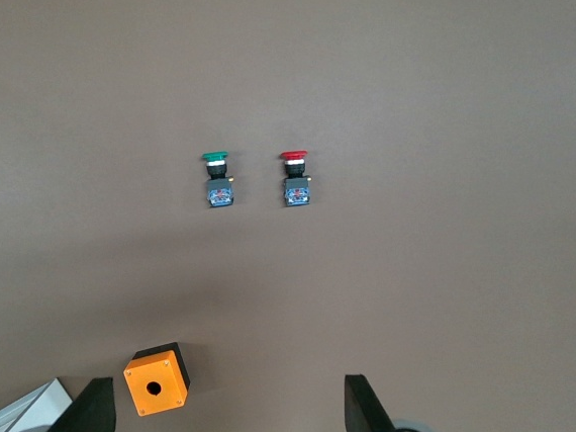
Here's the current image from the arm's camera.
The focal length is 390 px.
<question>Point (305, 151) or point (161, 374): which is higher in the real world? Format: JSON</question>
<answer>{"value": "point (161, 374)"}</answer>
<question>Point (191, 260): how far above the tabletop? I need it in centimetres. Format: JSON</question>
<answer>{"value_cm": 0}</answer>
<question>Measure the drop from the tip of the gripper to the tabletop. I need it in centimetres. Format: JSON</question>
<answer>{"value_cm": 45}</answer>
